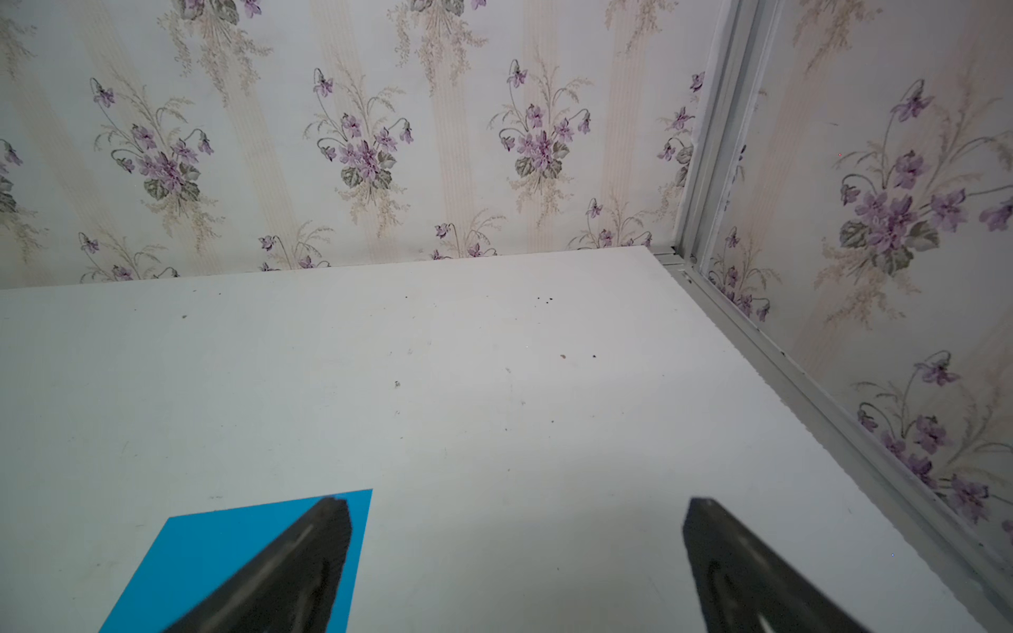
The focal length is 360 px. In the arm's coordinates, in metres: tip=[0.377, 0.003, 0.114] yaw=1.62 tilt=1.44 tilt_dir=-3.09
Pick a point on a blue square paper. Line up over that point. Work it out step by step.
Blue square paper: pixel (202, 548)
Spot straight below the gripper: below the picture
Gap right in the picture ≈ -0.178 m
Gap up in the picture ≈ 0.045 m
Picture right, in the arm's axes = (cos(yaw), sin(yaw)) = (cos(1.62), sin(1.62)) = (-0.049, 0.999)
Picture up, in the arm's axes = (-sin(yaw), cos(yaw)) = (-0.999, -0.049)
Move = gap right × picture right + gap up × picture up = -0.178 × (-0.049, 0.999) + 0.045 × (-0.999, -0.049) = (-0.036, -0.180) m
Goal = tip + move = (0.377, 0.003) + (-0.036, -0.180) = (0.341, -0.177) m
Distance to move = √((-0.036)² + (-0.180)²) = 0.184 m
Lined up already (within 0.02 m)? 0.184 ≥ 0.02, so no
